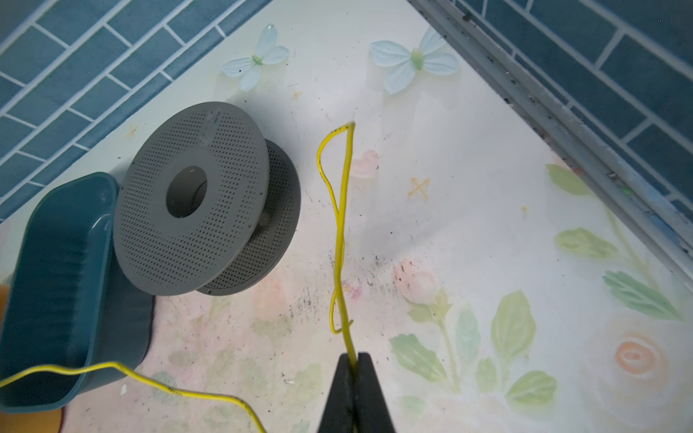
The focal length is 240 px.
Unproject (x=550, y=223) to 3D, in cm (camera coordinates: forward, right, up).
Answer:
(21.7, 17.6, 0.3)

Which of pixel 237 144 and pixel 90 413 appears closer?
pixel 237 144

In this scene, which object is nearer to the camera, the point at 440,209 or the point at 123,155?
the point at 440,209

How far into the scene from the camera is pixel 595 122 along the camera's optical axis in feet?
0.841

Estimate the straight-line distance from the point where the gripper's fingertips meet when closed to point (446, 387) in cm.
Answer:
16.1

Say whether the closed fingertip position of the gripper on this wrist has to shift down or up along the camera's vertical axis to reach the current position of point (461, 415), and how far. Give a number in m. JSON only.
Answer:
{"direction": "down", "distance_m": 0.096}

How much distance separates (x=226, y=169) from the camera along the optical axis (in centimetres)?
24.8

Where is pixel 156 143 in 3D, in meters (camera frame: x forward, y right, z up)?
(0.287, -0.232, 0.092)

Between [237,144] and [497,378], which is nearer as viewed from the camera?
[497,378]

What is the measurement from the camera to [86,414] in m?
0.309

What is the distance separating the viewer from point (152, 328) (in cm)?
31.1

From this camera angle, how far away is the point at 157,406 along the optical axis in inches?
11.11

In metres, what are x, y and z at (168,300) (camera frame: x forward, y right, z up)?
(0.314, -0.238, -0.089)

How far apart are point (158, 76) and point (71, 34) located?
10.4cm

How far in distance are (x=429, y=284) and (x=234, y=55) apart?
1.432 feet

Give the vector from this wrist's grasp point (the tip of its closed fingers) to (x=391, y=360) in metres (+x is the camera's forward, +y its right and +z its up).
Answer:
(0.131, 0.037, -0.065)

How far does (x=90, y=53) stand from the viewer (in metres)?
0.375

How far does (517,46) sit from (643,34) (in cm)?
12.9

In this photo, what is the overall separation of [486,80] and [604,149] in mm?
141

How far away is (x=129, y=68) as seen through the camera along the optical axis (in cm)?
40.9

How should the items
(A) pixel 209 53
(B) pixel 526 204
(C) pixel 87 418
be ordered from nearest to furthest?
(B) pixel 526 204 < (C) pixel 87 418 < (A) pixel 209 53

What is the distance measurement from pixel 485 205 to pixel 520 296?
8.1 centimetres

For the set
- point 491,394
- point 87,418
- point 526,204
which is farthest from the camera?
point 87,418

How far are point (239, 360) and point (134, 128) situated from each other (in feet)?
1.371

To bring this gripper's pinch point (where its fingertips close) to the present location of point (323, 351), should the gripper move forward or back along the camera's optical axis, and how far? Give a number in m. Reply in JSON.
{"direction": "forward", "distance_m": 0.150}

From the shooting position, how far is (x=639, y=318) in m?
0.186

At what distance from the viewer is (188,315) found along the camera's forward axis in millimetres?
300
